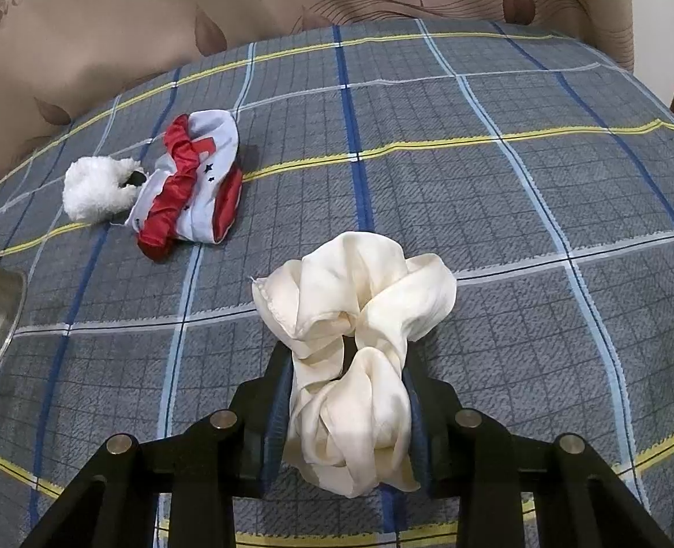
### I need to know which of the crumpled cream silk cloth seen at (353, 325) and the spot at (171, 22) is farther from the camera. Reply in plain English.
Of the crumpled cream silk cloth seen at (353, 325) and the spot at (171, 22), the more remote from the camera is the spot at (171, 22).

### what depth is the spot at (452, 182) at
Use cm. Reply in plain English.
The spot at (452, 182) has a depth from the camera of 20 centimetres.

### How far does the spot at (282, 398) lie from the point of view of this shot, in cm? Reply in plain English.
Along the camera's viewing axis, the spot at (282, 398) is 9 centimetres out.

